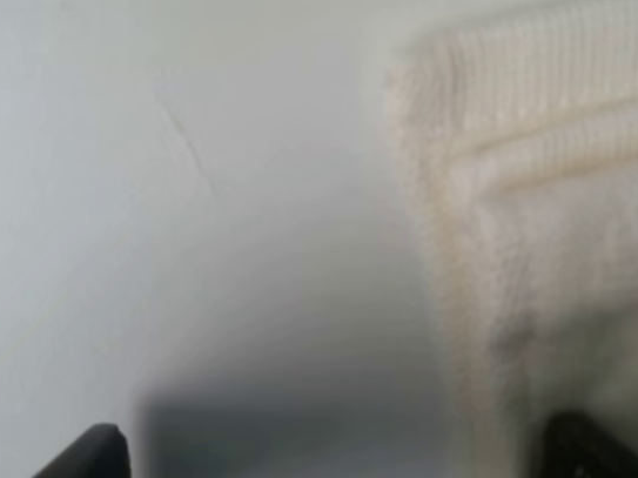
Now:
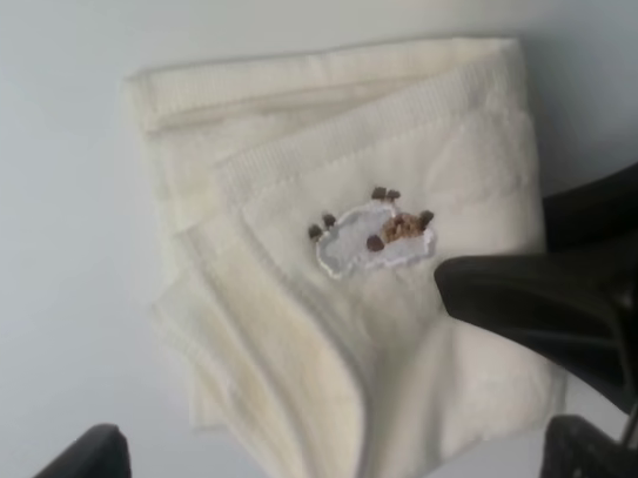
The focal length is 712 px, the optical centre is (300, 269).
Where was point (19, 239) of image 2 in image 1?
out of view
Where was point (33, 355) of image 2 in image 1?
out of view
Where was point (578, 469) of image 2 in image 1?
on the gripper
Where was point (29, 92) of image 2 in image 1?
out of view
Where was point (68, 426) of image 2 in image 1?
out of view
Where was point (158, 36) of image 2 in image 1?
out of view
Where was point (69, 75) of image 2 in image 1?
out of view
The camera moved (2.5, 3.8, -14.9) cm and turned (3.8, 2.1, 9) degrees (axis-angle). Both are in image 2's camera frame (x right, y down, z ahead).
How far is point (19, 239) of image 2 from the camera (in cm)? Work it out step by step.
In image 1: out of view, so can't triangulate
Estimated depth ≈ 25.7 cm
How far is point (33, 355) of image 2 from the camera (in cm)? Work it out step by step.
In image 1: out of view, so can't triangulate
Estimated depth ≈ 26.9 cm
